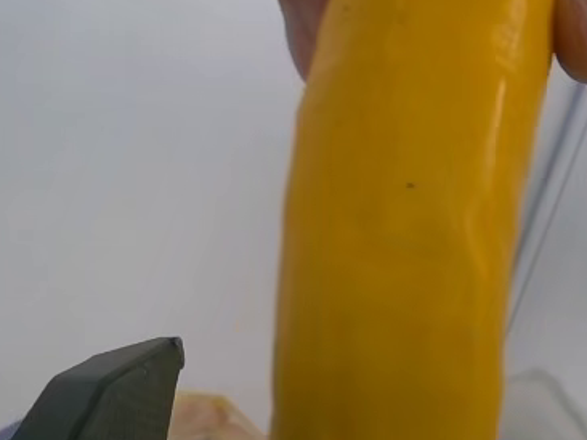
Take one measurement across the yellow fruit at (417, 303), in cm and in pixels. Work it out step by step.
Physical size ≈ 3.3 cm
Edges: (279, 283), (506, 316)
Size in the image = √((506 - 279)² + (316 - 283)²) = 229 px
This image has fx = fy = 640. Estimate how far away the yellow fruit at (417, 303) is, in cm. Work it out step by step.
Depth = focal length · physical size / size in the image = 640 · 3.3 / 229 = 9.2 cm
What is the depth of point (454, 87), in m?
0.087
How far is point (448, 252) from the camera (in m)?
0.085
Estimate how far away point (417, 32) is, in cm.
8.7
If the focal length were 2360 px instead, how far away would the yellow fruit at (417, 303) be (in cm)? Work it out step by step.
Depth = focal length · physical size / size in the image = 2360 · 3.3 / 229 = 34.0 cm
